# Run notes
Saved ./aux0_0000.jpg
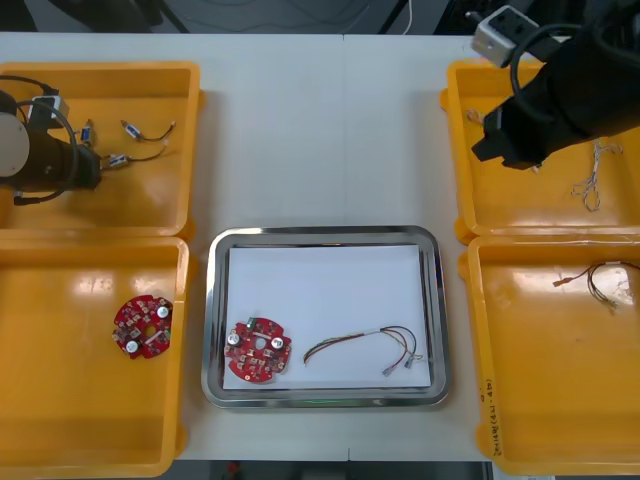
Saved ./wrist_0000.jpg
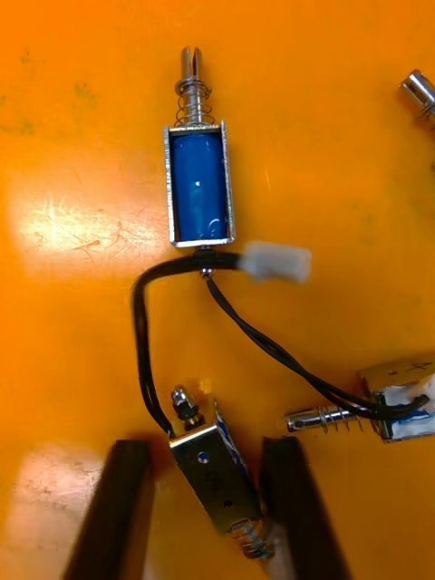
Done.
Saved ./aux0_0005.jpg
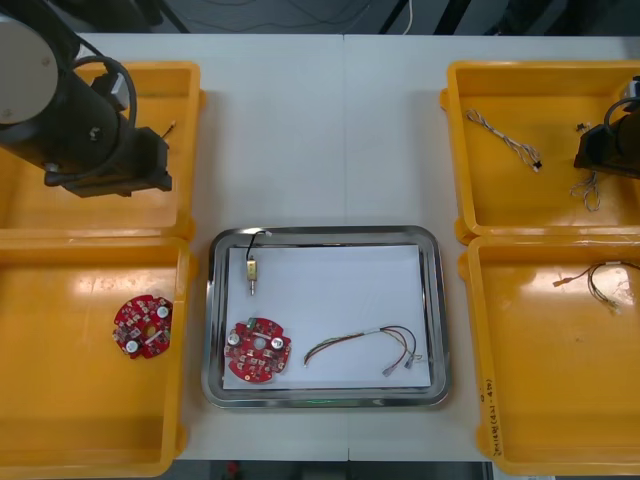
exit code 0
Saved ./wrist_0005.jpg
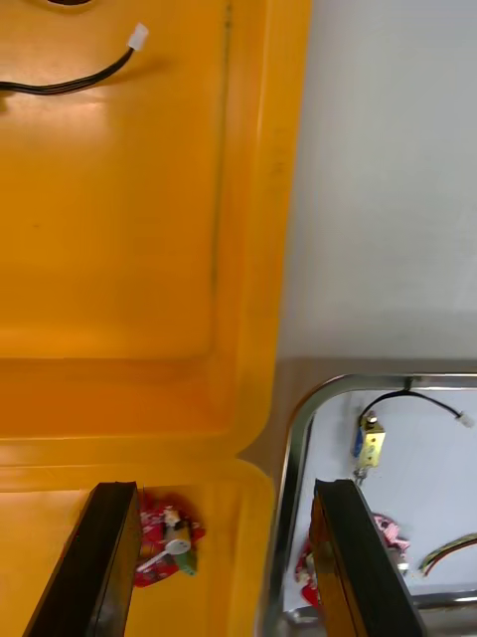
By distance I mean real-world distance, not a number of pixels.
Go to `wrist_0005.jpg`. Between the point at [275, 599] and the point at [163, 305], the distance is 25.5cm.
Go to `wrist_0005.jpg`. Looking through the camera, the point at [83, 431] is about 17.1cm away.
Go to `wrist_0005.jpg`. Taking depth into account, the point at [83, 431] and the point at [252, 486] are 8.4cm apart.
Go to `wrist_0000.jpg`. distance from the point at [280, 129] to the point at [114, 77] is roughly 4.8cm
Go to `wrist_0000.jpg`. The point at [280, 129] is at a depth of 9.8cm.
